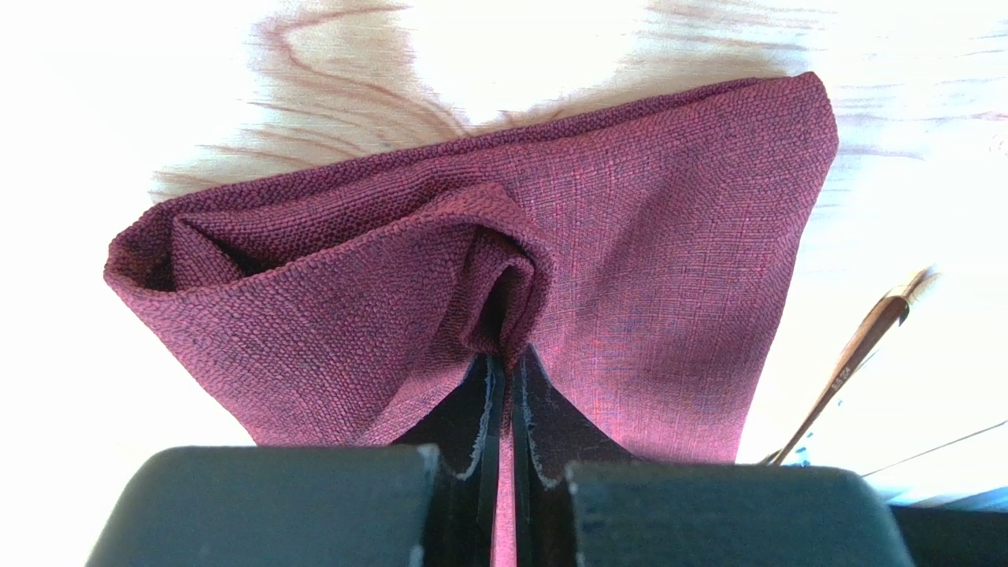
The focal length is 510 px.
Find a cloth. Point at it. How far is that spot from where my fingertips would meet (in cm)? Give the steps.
Where the fingertips would meet: pixel (508, 353), depth ≈ 14.9 cm
Cloth: pixel (586, 235), depth ≈ 12.8 cm
Ahead = object depth − fingertip depth = 12.8 − 14.9 = -2.1 cm
Right of the fingertips ≈ 1.9 cm
Down from the fingertips ≈ -3.2 cm
Straight-line distance = √(ahead² + right² + down²) = √((-2.1)² + 1.9² + (-3.2)²) = 4.3 cm
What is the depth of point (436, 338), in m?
0.126
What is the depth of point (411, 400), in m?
0.137
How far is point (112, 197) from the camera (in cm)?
9.8
